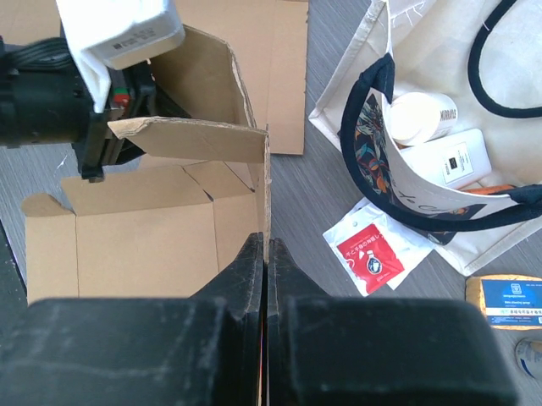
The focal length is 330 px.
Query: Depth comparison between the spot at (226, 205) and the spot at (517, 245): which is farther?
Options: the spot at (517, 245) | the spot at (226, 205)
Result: the spot at (517, 245)
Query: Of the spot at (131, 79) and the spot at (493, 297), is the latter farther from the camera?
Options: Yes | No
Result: Yes
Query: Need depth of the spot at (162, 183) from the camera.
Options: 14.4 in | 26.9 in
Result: 14.4 in
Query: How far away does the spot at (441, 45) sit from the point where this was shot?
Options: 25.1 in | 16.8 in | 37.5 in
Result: 16.8 in
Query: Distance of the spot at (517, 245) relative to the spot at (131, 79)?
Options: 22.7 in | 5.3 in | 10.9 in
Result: 22.7 in
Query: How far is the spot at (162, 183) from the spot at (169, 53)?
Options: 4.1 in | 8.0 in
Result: 8.0 in
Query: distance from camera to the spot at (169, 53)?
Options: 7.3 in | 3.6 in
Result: 7.3 in
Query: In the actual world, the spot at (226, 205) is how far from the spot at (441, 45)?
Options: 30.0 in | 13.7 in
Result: 13.7 in
